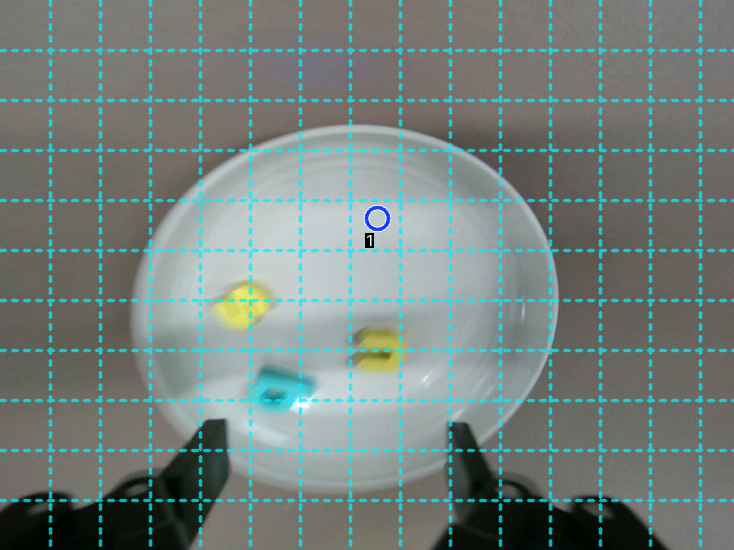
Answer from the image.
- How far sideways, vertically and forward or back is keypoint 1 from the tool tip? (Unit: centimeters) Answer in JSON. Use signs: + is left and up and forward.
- {"left_cm": -1.5, "up_cm": 8.1, "forward_cm": 5.9}
